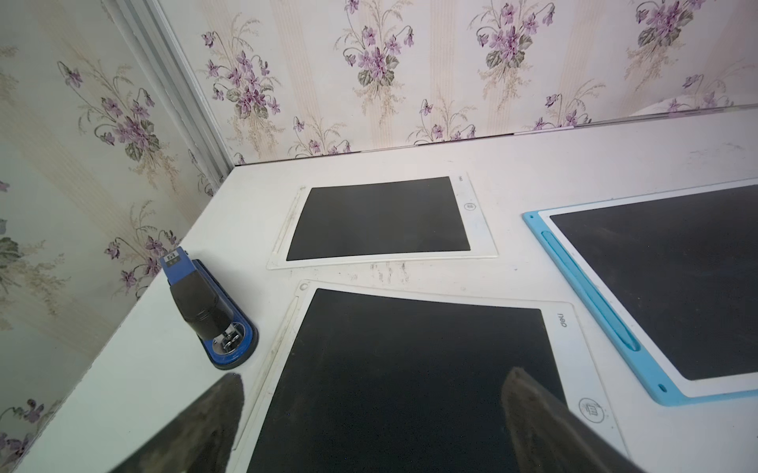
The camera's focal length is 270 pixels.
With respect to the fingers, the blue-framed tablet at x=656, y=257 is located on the right.
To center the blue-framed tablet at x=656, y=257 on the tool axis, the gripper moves 10.2 inches to the right and 1.6 inches down.
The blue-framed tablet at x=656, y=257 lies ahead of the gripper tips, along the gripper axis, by 5.7 inches.
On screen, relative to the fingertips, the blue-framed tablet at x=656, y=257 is higher.
